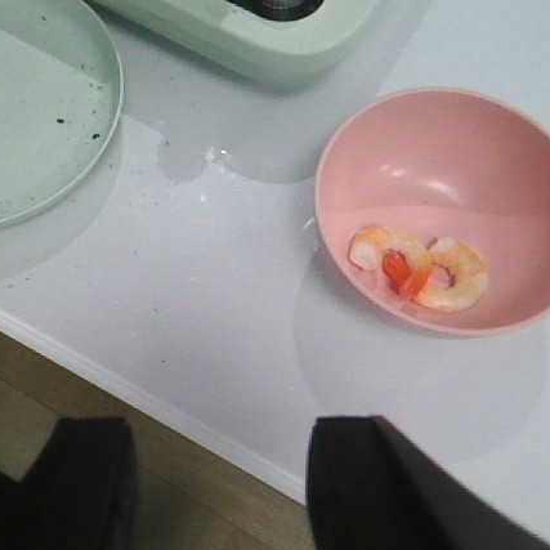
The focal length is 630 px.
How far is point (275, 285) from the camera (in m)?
0.357
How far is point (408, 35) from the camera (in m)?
0.421
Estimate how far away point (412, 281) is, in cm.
33.4
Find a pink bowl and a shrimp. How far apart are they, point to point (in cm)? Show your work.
Pink bowl: at (433, 161), depth ≈ 35.7 cm
Shrimp: at (379, 244), depth ≈ 34.3 cm
Offset in the image plane ≈ 5.8 cm
Depth offset = 35.7 − 34.3 = 1.4 cm
Distance = √(offset in the image plane² + depth offset²) = √(5.8² + 1.4²) = 6.0 cm
